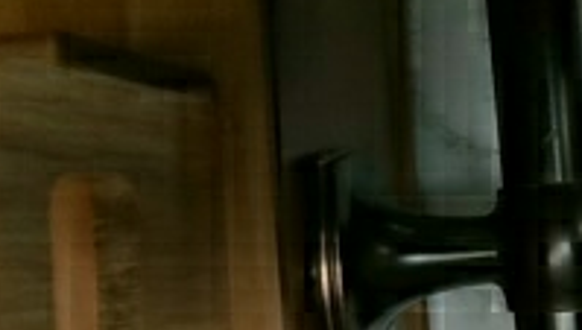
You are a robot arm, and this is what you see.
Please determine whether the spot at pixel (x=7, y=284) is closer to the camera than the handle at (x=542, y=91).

yes

